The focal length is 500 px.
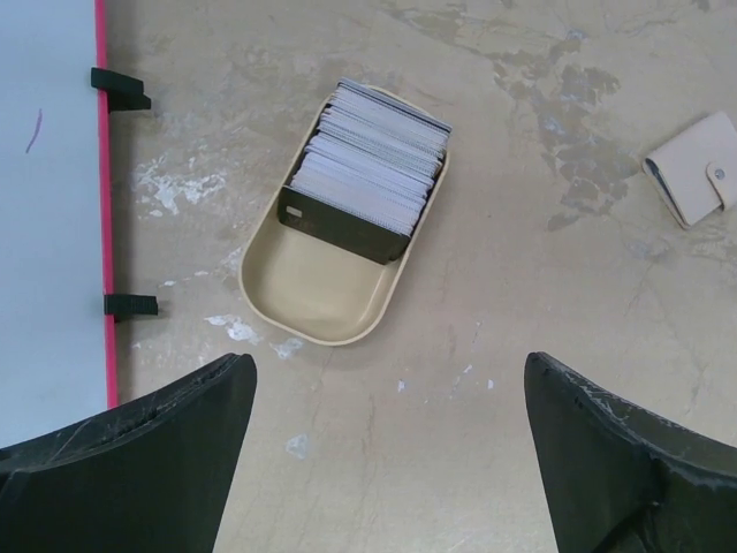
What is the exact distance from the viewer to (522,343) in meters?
0.39

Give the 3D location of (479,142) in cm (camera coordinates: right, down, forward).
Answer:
(9.5, -11.4, 41.6)

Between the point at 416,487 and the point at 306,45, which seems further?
the point at 306,45

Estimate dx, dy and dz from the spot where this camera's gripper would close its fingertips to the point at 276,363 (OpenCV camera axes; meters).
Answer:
(-0.071, 0.036, 0.215)

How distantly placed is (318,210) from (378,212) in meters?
0.04

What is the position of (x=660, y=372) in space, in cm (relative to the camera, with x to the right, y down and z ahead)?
(24.9, 8.2, 39.7)

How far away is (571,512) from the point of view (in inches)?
3.99

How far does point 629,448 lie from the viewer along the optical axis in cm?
7.5

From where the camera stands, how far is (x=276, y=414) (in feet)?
1.17

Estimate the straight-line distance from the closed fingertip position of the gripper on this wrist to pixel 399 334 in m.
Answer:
0.23

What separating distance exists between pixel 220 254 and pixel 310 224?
2.78 inches

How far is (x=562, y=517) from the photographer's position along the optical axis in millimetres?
107

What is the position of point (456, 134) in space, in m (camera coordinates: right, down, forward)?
(0.075, -0.120, 0.415)

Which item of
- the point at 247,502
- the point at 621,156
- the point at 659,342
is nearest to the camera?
the point at 247,502

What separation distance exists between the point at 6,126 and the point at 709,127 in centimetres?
55.1

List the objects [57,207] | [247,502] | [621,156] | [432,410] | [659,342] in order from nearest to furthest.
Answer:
[57,207] < [247,502] < [432,410] < [659,342] < [621,156]

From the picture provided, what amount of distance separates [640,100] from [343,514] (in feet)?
1.46

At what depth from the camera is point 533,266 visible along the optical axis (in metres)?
0.40

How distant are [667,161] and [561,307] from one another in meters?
0.17

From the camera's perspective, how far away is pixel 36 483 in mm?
64

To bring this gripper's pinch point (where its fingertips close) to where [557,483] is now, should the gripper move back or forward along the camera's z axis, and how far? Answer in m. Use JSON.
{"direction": "back", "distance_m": 0.037}

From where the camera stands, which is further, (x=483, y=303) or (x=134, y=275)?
(x=483, y=303)

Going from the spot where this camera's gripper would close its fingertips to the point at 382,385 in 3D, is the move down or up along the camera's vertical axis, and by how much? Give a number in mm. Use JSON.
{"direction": "down", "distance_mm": 55}

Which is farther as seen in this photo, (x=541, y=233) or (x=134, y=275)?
(x=541, y=233)

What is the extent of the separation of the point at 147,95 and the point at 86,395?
0.22m

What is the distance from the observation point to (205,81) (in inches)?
15.59

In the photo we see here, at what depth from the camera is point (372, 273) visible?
38.1 centimetres
